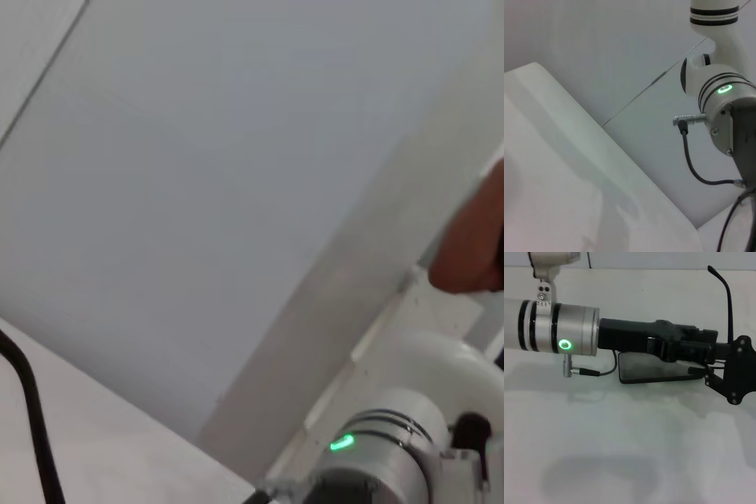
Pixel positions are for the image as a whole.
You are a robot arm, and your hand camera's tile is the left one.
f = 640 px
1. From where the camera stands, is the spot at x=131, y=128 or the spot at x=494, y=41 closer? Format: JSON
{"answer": "spot at x=131, y=128"}
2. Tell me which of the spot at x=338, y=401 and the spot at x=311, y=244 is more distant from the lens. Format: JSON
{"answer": "spot at x=338, y=401"}
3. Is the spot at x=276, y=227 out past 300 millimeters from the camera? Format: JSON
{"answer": true}
